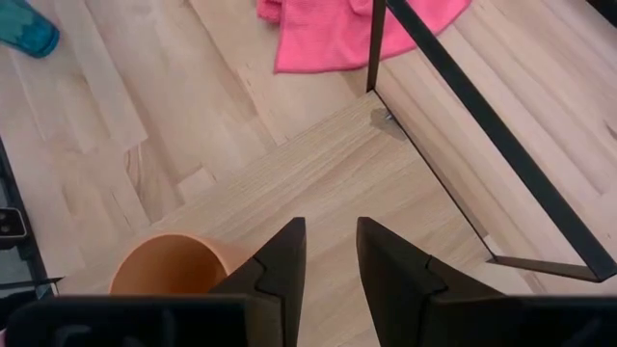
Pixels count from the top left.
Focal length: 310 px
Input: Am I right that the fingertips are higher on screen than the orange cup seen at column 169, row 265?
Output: Yes
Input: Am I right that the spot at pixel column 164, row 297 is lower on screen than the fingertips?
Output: Yes
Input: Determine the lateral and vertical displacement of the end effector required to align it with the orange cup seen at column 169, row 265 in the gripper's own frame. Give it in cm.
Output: 11.6 centimeters left / 9.3 centimeters down
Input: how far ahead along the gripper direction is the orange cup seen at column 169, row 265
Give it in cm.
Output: Approximately 10.4 centimeters
